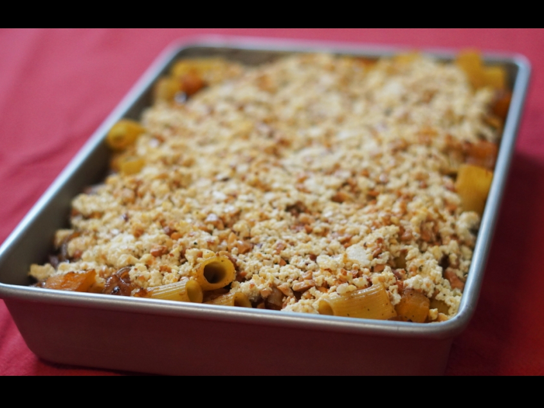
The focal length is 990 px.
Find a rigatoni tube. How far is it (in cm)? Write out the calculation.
Position in the image: (360, 304)
Endpoints: (319, 306), (391, 303)
Size in pixels = sqrt((391 - 319)**2 + (306 - 303)**2) = 72 px
Actual size ~ 3.6 cm
Distance = focal length * actual size / size in pixels = 990 * 3.6 / 72 = 49.5 cm
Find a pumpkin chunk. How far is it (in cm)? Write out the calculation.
Position in the image: (72, 281)
Endpoints: (45, 284), (94, 279)
Size in pixels = sqrt((94 - 45)**2 + (284 - 279)**2) = 49 px
Actual size ~ 2.6 cm
Distance = focal length * actual size / size in pixels = 990 * 2.6 / 49 = 52.5 cm
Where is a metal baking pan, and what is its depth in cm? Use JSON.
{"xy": [202, 323], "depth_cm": 48.5}
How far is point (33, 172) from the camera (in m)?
0.717
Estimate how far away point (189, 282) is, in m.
0.508
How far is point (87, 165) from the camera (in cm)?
62.1
